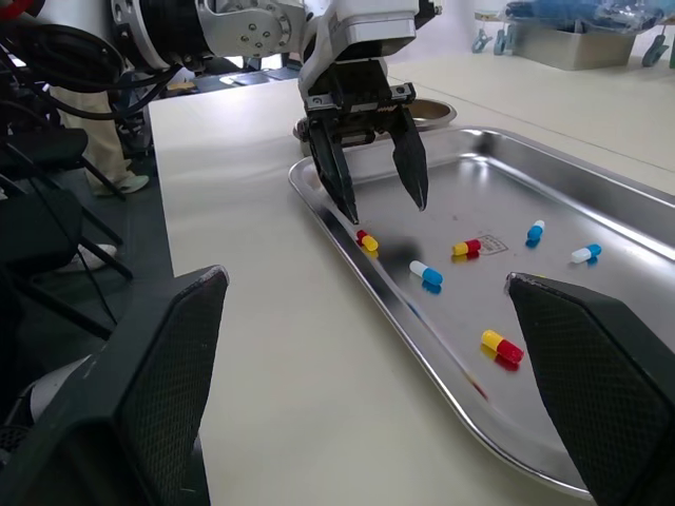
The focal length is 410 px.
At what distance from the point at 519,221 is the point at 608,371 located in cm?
24.3

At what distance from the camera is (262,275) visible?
0.869ft

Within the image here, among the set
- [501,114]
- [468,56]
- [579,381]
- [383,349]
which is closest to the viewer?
[579,381]

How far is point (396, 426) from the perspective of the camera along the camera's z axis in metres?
0.171

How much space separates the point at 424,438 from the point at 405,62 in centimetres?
76.6

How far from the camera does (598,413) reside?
0.069m

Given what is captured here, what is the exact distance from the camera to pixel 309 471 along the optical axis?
158 mm

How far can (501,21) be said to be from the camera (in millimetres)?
736

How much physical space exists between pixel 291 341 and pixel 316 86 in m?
0.175

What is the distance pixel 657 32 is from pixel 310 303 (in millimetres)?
716

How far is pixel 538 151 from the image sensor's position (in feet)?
1.099

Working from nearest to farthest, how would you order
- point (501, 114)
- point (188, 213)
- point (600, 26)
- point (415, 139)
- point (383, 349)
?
point (383, 349), point (415, 139), point (188, 213), point (501, 114), point (600, 26)

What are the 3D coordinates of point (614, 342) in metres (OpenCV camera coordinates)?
(0.045, 0.014, 0.066)

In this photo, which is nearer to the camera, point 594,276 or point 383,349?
point 383,349

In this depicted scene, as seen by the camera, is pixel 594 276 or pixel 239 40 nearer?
pixel 594 276

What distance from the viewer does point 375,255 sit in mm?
269

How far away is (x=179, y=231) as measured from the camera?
0.321 meters

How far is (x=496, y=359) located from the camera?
0.635 ft

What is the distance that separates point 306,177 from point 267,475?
226 mm

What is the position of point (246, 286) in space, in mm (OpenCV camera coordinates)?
(-57, 20, 257)

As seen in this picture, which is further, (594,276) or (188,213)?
(188,213)

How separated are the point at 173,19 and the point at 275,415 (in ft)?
0.934

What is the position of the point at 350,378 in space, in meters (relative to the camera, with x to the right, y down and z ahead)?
(0.006, 0.059, 0.192)
